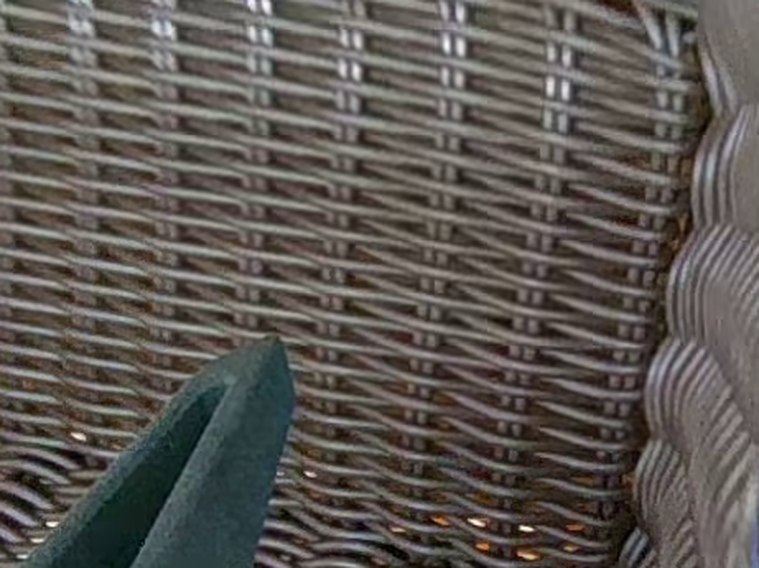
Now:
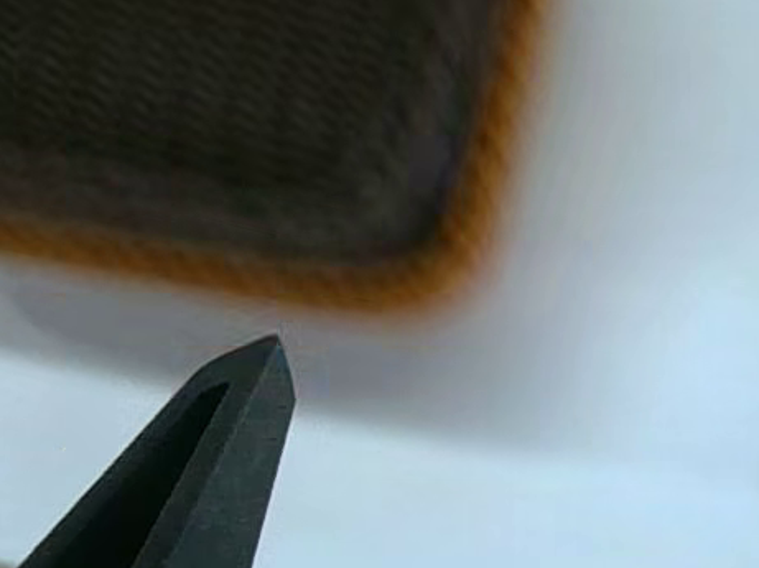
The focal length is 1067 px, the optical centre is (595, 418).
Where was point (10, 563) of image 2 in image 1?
out of view
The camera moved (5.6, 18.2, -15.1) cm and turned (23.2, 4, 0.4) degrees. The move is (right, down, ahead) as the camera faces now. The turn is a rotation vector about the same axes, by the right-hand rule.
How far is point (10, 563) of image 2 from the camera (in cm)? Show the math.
In image 1: out of view, so can't triangulate
Estimated depth ≈ 42.4 cm
